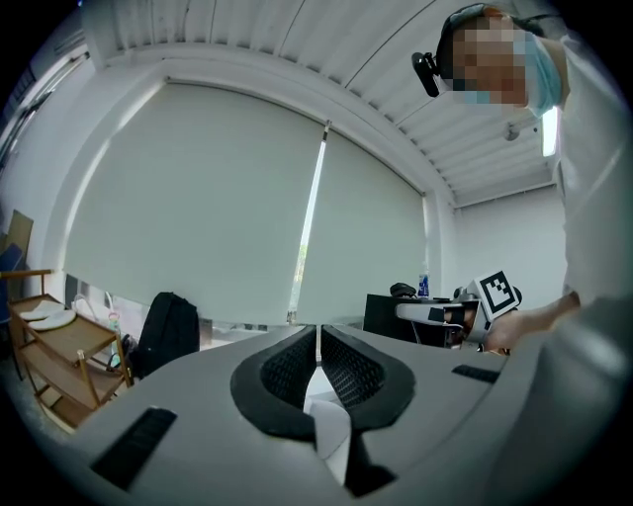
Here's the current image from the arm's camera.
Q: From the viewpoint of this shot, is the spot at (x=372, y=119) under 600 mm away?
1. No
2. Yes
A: 1. No
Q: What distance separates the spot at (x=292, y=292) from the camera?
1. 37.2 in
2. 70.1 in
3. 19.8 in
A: 1. 37.2 in
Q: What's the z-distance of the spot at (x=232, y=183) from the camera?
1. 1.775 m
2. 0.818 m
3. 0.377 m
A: 2. 0.818 m
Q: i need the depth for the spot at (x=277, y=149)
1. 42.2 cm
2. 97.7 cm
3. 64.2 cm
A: 2. 97.7 cm
